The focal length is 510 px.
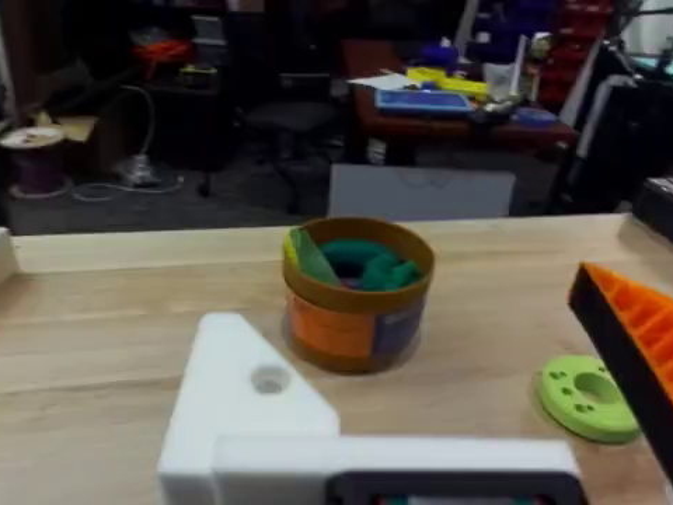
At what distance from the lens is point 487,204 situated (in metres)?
1.750

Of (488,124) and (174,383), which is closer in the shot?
(174,383)

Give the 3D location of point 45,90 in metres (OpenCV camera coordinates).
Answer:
(-1.740, -0.968, 3.066)

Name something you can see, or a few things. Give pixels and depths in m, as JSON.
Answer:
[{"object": "bucket", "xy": [358, 296], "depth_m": 0.409}]

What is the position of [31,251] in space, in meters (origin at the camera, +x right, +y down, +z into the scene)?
(-0.363, -0.001, 0.609)

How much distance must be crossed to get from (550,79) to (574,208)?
1060 millimetres

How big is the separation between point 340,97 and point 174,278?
2.790m

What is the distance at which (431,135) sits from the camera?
1.593 meters

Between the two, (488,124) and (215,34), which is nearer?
(488,124)

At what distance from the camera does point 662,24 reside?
102.42 inches

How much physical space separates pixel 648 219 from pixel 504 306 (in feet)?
1.241

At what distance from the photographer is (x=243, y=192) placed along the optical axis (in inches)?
115.37

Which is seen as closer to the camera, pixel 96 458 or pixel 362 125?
pixel 96 458

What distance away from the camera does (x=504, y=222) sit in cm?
76.2

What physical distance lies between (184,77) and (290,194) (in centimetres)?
97.2

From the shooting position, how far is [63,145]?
9.448 ft

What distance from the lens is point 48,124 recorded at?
9.405 feet

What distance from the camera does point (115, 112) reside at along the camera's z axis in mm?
3064
